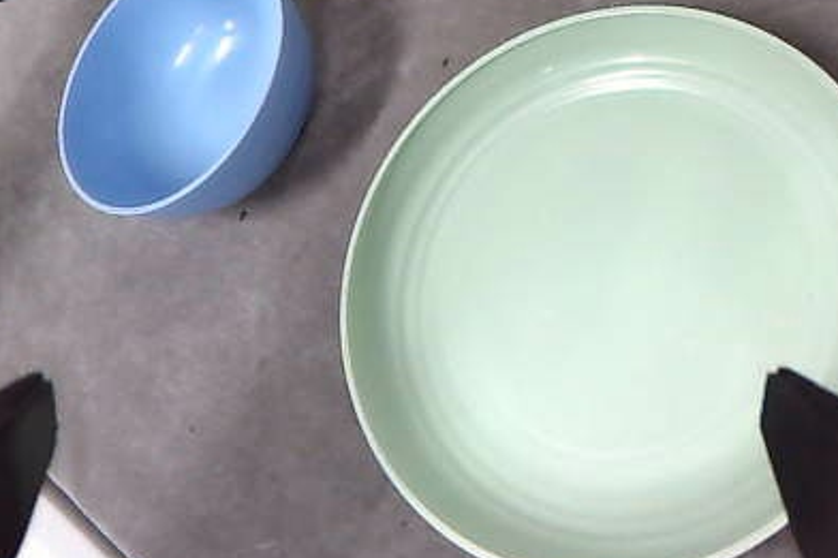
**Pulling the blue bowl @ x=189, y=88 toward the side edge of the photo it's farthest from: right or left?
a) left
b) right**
b) right

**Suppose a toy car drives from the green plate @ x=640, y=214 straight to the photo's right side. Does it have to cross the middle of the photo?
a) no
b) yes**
a) no

